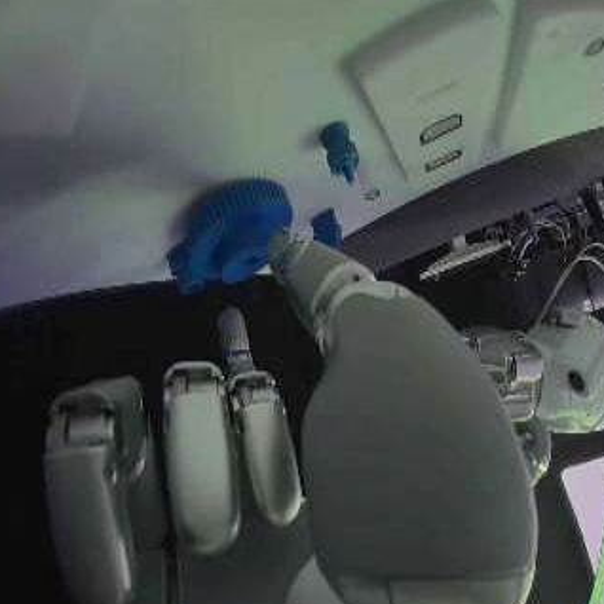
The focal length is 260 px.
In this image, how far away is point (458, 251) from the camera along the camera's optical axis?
1.312 m

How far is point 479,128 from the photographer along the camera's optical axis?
11.4cm

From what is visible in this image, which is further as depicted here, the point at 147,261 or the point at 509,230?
the point at 509,230

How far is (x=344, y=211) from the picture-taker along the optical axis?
204 mm

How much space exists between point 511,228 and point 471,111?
59.64 inches

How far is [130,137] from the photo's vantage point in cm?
6.5

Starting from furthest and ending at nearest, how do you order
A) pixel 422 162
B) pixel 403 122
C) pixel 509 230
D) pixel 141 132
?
pixel 509 230 > pixel 422 162 > pixel 403 122 > pixel 141 132

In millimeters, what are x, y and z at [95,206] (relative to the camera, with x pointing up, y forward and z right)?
(34, 81, -80)

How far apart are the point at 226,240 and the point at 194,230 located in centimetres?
1.7

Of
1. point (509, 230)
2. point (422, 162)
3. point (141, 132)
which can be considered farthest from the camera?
point (509, 230)

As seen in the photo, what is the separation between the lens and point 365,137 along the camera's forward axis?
118mm

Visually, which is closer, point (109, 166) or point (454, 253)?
point (109, 166)

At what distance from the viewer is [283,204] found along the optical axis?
0.131 meters

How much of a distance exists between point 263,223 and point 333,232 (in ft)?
0.253

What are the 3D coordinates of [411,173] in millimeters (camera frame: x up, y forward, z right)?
(68, 151, 69)

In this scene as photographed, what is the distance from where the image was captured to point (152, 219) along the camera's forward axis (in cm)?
11.1

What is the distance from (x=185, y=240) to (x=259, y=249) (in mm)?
49

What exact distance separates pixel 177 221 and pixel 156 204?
0.070 feet

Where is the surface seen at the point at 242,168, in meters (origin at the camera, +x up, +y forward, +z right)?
(0.049, 0.110, -0.027)

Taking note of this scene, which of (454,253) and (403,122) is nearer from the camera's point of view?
(403,122)

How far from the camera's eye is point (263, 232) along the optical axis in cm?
12.9

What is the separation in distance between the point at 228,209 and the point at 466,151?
0.480 feet

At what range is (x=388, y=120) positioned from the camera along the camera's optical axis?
9.8cm
